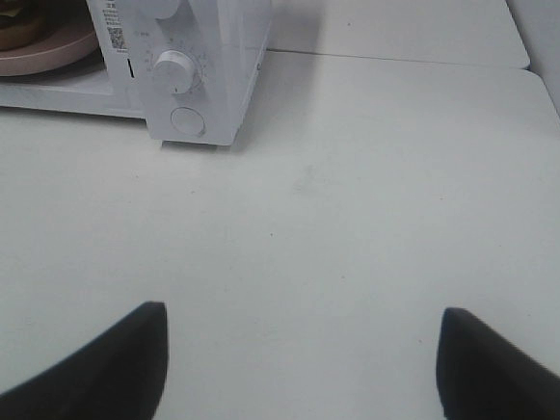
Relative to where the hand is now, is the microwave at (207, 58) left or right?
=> Left.
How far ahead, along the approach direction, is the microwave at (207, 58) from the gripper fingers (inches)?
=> Roughly 14.8 in.
